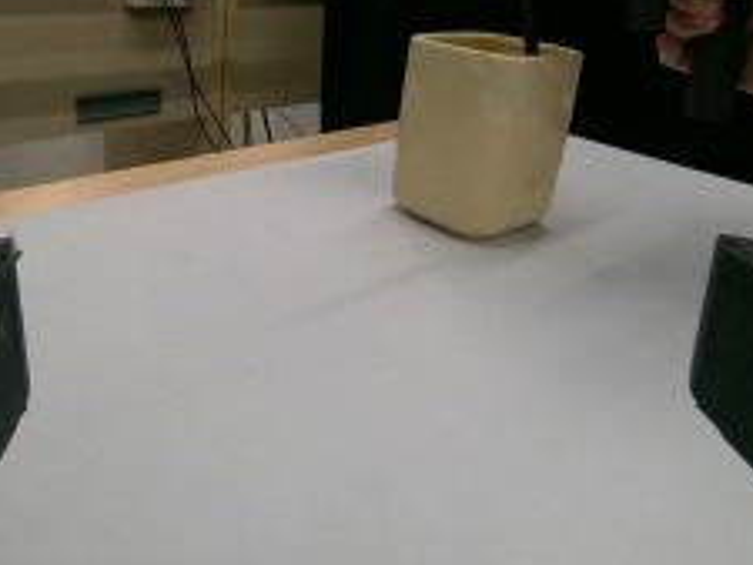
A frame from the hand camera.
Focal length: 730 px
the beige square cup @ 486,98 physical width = 10 cm
